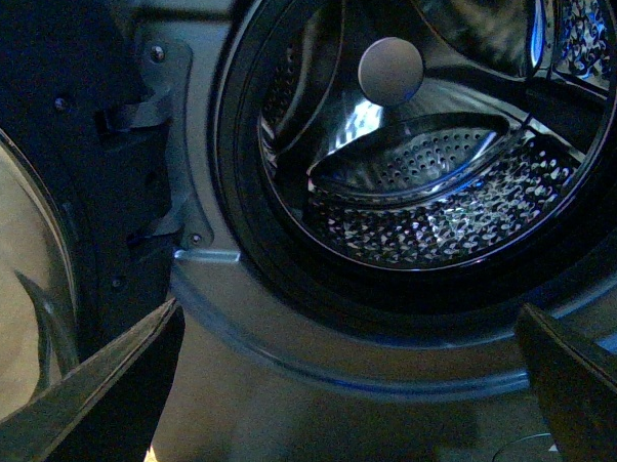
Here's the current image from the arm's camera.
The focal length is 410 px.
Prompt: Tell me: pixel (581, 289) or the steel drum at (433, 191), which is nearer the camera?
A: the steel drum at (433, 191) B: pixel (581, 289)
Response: B: pixel (581, 289)

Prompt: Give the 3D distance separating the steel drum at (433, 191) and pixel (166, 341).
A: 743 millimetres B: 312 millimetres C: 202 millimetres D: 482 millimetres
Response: A: 743 millimetres

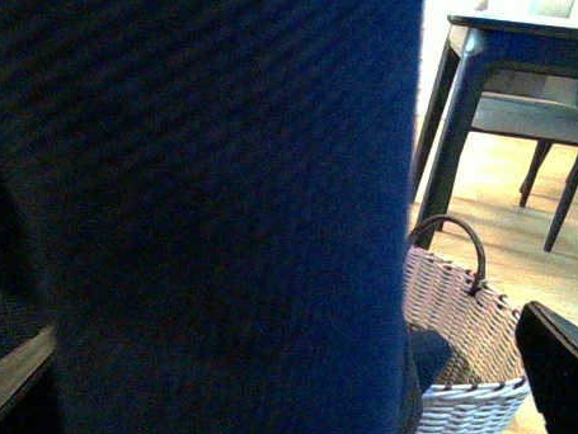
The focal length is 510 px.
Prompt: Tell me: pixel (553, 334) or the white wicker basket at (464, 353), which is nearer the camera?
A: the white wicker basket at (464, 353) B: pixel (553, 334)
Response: B: pixel (553, 334)

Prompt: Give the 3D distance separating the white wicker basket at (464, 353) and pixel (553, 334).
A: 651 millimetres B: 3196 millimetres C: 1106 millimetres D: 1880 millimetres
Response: A: 651 millimetres

